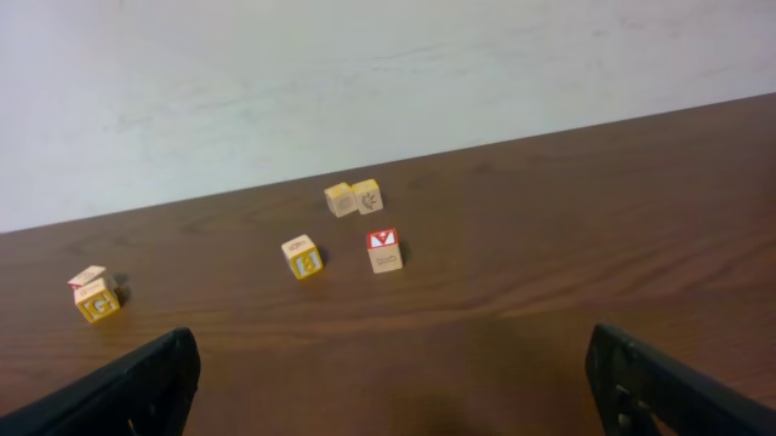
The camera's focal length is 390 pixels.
The physical width of the blue-and-yellow printed cube near (300, 250) comes out to 3.1 centimetres.
Along the camera's viewing axis, the red-faced cube near (381, 240) is 38.0 centimetres out.
By my estimate, the blue-and-yellow printed cube near (300, 250) is 39.6 centimetres from the camera.
